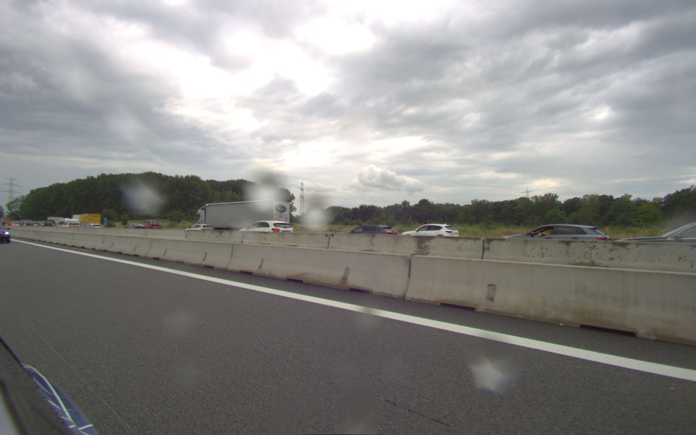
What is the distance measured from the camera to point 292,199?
3915 cm

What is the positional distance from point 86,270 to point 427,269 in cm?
1079

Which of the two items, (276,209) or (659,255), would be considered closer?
(659,255)

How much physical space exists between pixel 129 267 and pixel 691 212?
224 feet

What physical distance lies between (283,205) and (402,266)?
32.4 metres

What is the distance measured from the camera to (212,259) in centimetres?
1132

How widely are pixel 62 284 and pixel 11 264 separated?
7.67 metres

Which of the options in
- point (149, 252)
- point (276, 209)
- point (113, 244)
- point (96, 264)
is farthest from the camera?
point (276, 209)

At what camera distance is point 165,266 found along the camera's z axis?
484 inches

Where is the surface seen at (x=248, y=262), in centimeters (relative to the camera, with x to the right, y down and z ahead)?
(-262, 124, 1005)

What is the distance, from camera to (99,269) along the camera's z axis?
11.5 m

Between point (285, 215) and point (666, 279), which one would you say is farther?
point (285, 215)

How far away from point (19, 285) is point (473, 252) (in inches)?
465

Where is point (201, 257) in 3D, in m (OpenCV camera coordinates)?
(-4.62, 1.31, 11.81)

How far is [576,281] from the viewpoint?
196 inches

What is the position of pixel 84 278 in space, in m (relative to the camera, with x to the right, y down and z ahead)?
(-6.94, 1.63, 9.73)

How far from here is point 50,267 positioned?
12243 millimetres

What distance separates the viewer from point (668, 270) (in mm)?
7590

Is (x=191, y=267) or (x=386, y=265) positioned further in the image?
(x=191, y=267)

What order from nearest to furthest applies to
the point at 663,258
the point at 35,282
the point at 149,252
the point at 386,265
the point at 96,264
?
the point at 386,265
the point at 663,258
the point at 35,282
the point at 96,264
the point at 149,252

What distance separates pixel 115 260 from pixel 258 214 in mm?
25485

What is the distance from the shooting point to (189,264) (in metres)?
12.1

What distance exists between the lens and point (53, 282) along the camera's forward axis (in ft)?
30.3
